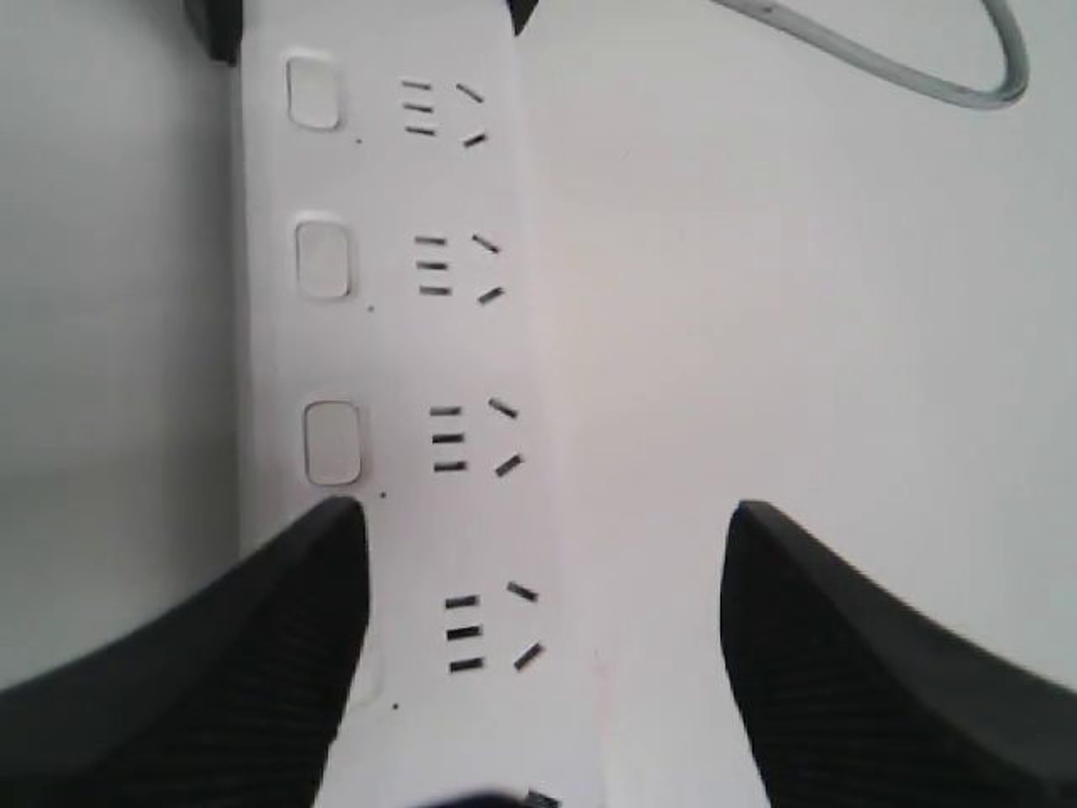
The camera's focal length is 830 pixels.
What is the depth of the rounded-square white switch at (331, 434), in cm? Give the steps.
Real size ≈ 1.7 cm
Endpoints: (330, 400), (334, 484)
Size in the image = sqrt((334 - 330)^2 + (484 - 400)^2) = 84 px
Distance from the camera = focal length * real size / size in the image = 830 * 1.7 / 84 = 16.8 cm
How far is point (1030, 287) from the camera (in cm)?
32.9
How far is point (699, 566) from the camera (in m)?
0.233
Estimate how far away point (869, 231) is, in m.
0.297
